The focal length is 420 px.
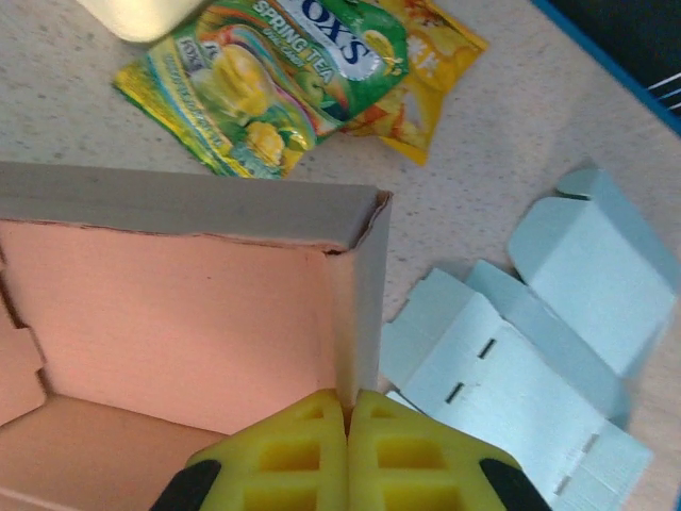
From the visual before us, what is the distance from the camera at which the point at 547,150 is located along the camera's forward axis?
39.5 centimetres

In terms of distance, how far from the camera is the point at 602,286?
0.381 metres

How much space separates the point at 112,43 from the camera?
0.928ft

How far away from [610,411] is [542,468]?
8.8cm

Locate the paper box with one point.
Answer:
[160,309]

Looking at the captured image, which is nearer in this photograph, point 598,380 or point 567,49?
point 598,380

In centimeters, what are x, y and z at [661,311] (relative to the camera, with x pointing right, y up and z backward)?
(31.2, -5.0, -40.3)

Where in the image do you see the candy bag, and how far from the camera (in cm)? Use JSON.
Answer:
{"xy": [266, 80], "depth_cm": 27.2}

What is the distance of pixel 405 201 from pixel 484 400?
17.7 cm

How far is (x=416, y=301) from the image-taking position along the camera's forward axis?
339 millimetres

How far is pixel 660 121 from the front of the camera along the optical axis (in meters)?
0.443

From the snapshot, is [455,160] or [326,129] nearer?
[326,129]

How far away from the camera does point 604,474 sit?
36.7cm

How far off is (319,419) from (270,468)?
0.46 inches

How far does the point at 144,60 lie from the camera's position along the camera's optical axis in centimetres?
27.4

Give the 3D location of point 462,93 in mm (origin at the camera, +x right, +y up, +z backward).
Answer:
(107, 148, -368)

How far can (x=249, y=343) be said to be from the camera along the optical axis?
12.2 cm

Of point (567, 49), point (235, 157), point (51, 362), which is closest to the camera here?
point (51, 362)

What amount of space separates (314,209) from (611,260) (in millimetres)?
393
